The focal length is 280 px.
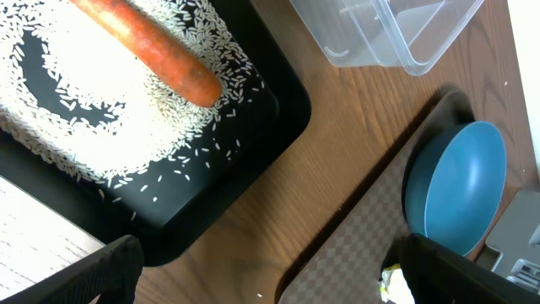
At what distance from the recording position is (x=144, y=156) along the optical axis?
21.6cm

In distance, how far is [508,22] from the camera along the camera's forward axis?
44.1 cm

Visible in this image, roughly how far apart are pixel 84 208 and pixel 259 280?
0.187 meters

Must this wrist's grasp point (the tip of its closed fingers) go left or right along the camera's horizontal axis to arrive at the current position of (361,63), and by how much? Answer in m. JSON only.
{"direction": "right", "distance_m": 0.083}

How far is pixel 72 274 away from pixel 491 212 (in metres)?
0.527

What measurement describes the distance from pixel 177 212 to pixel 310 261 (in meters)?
0.166

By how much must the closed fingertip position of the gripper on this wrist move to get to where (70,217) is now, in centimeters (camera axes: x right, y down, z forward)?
(-12.0, 0.5, 6.7)

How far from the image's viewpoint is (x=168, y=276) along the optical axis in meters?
0.246

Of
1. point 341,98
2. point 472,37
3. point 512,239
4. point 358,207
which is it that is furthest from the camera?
point 512,239

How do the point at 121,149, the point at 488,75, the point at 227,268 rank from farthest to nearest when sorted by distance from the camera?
the point at 488,75, the point at 227,268, the point at 121,149

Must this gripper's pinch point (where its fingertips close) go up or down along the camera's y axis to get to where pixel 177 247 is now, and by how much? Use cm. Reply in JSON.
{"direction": "down", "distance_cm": 3.8}

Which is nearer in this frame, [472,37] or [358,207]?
[358,207]

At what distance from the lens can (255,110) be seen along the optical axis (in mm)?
253

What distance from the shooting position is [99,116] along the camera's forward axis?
0.197m

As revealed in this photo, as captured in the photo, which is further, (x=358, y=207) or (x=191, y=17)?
(x=358, y=207)

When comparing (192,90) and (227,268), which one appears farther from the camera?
(227,268)

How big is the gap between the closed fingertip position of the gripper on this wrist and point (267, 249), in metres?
0.209

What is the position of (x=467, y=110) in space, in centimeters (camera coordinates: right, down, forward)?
(29.4, -6.4, 40.8)

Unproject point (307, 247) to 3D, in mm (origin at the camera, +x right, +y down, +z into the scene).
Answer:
(42, 110, 319)

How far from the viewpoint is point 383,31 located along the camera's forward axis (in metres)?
0.198

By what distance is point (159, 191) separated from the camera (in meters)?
0.227

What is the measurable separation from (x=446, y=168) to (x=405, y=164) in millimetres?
95

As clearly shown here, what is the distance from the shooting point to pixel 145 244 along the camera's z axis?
21.5 cm

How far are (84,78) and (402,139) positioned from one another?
0.353 m

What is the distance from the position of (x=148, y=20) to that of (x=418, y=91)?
0.332 m

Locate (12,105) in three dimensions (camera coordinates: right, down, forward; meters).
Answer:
(-0.166, -0.030, 0.174)

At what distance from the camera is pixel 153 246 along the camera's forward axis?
0.214 m
